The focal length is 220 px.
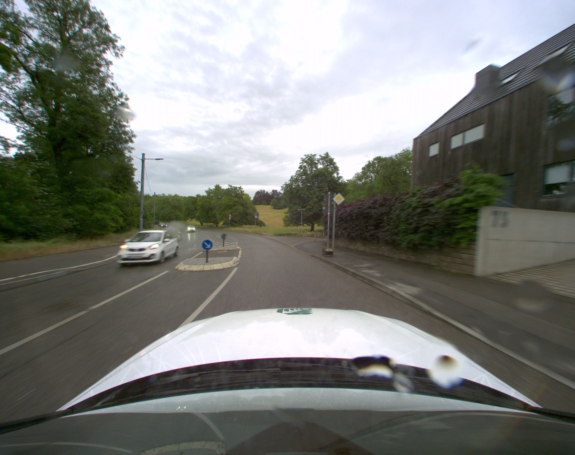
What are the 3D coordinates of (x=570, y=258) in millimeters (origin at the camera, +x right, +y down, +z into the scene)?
(8154, 929, 6293)

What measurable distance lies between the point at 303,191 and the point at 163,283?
91.6ft

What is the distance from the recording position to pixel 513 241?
5.87 meters

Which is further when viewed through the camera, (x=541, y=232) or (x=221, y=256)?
(x=221, y=256)

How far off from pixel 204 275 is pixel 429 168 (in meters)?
15.4

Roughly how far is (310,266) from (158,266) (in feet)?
20.4

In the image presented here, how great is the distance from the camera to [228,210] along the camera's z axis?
55639 mm

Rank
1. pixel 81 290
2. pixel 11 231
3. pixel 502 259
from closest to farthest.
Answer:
pixel 81 290 → pixel 502 259 → pixel 11 231

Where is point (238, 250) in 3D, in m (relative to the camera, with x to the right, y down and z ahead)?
(-3.44, 1.52, 13.88)

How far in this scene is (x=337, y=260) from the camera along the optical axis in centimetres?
885

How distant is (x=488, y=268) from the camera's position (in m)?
5.69

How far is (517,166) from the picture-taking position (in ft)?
32.2

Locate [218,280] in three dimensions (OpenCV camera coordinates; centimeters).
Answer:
(-214, 156, 634)

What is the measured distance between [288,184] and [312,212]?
24.0 ft

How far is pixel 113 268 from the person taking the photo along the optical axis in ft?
27.9

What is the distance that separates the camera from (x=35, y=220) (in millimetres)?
12075

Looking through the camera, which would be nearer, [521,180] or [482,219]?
[482,219]

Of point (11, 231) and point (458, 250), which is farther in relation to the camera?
point (11, 231)

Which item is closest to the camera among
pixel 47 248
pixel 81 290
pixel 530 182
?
pixel 81 290

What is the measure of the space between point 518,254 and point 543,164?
20.7ft

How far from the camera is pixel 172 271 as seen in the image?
778 cm

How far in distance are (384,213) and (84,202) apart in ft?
83.0

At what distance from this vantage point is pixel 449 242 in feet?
21.0
